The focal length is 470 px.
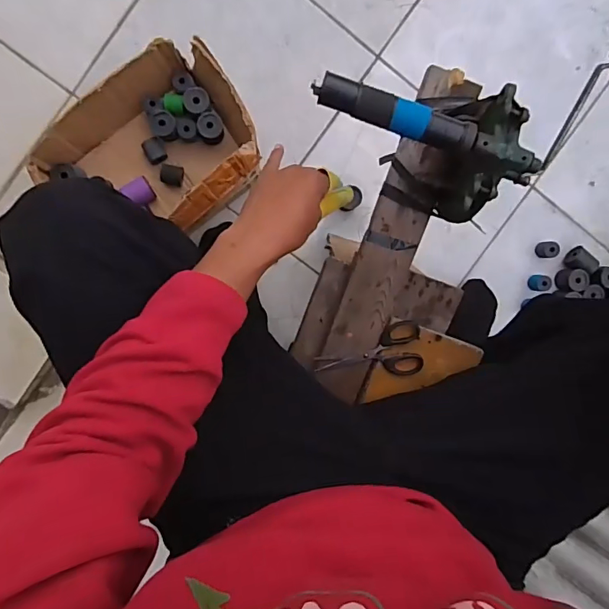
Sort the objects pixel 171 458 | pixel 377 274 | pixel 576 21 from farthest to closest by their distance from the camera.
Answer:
pixel 576 21
pixel 377 274
pixel 171 458

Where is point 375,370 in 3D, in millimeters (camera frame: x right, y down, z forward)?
(97, 89, 625)

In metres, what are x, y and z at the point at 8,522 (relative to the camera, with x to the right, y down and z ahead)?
(-0.178, 0.132, 0.288)

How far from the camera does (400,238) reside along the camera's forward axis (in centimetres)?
57.9

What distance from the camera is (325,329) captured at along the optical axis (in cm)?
62.4

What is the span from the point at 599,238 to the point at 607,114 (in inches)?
9.90

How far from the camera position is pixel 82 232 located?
0.438 meters

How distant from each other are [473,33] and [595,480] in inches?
32.62

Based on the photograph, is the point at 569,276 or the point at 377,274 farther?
the point at 569,276

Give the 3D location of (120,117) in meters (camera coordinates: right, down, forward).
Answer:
(-0.322, -0.327, 0.836)

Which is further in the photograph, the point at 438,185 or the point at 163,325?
the point at 438,185

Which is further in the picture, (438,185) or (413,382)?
(413,382)

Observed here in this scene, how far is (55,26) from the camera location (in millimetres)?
856

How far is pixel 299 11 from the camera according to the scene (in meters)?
0.878

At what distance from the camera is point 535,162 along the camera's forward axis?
1.501 feet

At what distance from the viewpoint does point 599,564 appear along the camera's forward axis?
797 mm

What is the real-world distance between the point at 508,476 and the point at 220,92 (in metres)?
0.746

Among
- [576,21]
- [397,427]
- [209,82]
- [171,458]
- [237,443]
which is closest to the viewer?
[171,458]

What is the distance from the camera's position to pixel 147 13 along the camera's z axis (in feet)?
2.834

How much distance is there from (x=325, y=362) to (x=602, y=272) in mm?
673

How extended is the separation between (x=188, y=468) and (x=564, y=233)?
2.855 ft

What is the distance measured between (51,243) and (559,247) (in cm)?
90.3

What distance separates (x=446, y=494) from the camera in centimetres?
63.4
